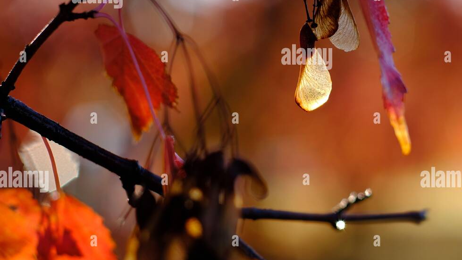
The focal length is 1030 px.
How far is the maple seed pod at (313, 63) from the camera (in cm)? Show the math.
Edge pixels: (309, 24), (302, 109)
Actual span ≈ 2.5 cm
Apparent span = √((309 - 302)² + (109 - 24)²) = 85 px
Depth = focal length · actual span / apparent span = 1030 · 2.5 / 85 = 30.3 cm
